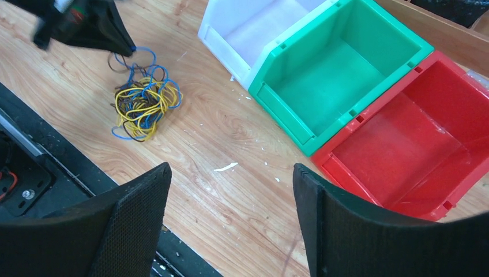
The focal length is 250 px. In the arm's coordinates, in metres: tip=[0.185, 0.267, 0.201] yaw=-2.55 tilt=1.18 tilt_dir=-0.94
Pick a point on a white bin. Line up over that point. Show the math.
White bin: at (247, 26)
Going straight down, the gripper lands at: (252, 195)
Offset right in the picture: about -0.006 m
Offset up in the picture: about 0.265 m
Picture right, in the arm's axes = (cos(yaw), sin(yaw)) = (cos(-2.55), sin(-2.55)) = (-0.830, -0.558)
Picture up, in the arm's axes = (-sin(yaw), cos(yaw)) = (0.558, -0.830)
Move = offset right * picture right + offset up * picture up = -0.006 * (-0.830, -0.558) + 0.265 * (0.558, -0.830) = (0.153, -0.217) m
New position = tip + move = (0.185, 0.267) + (0.153, -0.217) = (0.338, 0.050) m
Distance to move = sqrt(0.153^2 + (-0.217)^2) = 0.266 m
Lined up to begin with (within 0.02 m)? 0.266 >= 0.02, so no
